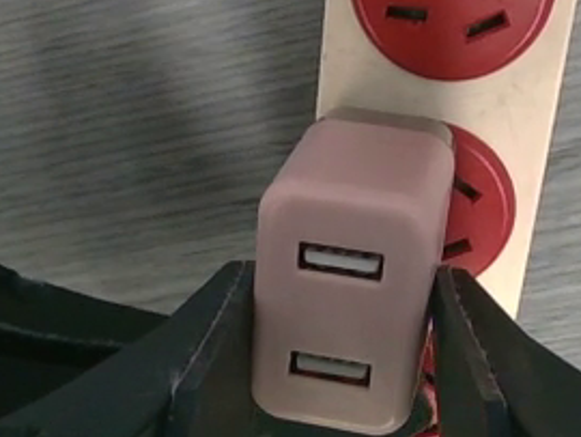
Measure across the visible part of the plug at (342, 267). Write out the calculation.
True size ≈ 2.6 cm
Edge pixels: (257, 254), (432, 282)
Size in pixels = √((432 − 257)² + (282 − 254)²) = 177 px
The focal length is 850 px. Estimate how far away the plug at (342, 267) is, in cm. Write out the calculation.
Depth = focal length × true size / size in pixels = 850 × 2.6 / 177 = 12.5 cm
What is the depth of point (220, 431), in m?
0.103
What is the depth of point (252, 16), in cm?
18.7
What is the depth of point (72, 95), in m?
0.199
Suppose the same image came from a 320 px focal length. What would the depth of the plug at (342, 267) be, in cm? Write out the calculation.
Depth = focal length × true size / size in pixels = 320 × 2.6 / 177 = 4.7 cm
